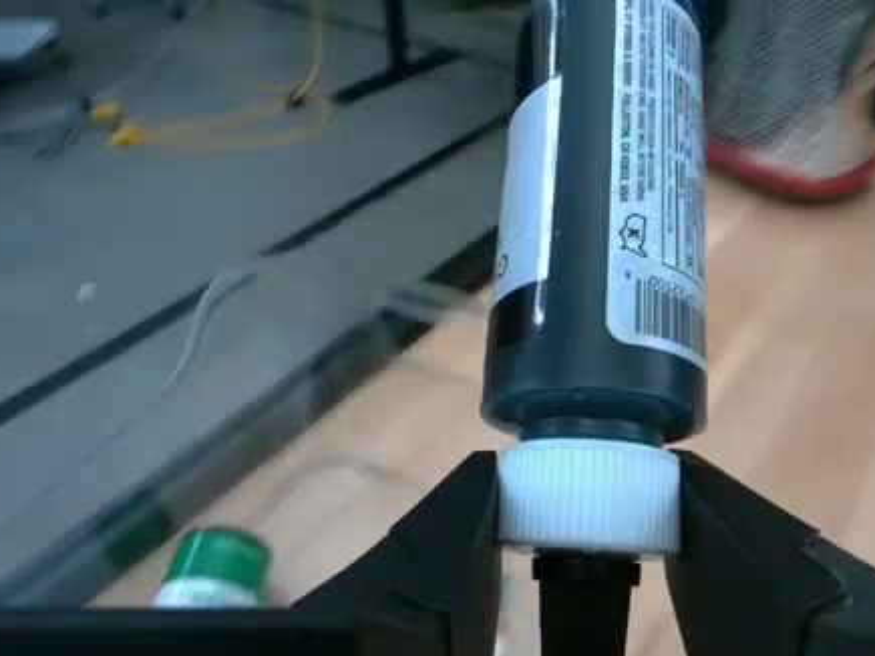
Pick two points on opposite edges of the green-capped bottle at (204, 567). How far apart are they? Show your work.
Actual size ~ 3.7 cm
Edges: (167, 567), (268, 567)
Apparent size = 268 - 167 = 101 px
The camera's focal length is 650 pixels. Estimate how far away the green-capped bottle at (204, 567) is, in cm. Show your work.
Distance = focal length * actual size / apparent size = 650 * 3.7 / 101 = 23.8 cm
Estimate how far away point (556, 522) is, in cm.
9.0
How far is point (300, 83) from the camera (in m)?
2.856
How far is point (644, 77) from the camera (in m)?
0.108
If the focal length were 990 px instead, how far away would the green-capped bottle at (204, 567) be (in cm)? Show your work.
Distance = focal length * actual size / apparent size = 990 * 3.7 / 101 = 36.3 cm
